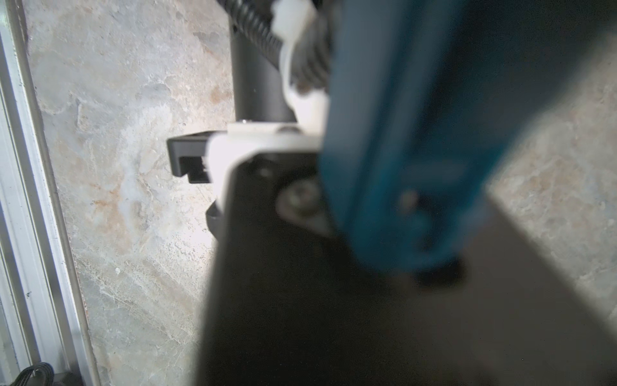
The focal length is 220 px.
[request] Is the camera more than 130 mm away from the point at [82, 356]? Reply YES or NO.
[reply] YES.
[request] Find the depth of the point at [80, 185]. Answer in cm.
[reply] About 16.6 cm.
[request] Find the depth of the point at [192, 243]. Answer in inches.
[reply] About 6.8 in.
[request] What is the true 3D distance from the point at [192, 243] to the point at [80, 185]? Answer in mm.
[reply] About 94 mm.
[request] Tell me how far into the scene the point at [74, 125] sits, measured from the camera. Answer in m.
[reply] About 0.160 m.
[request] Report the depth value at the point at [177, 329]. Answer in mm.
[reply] About 180 mm.
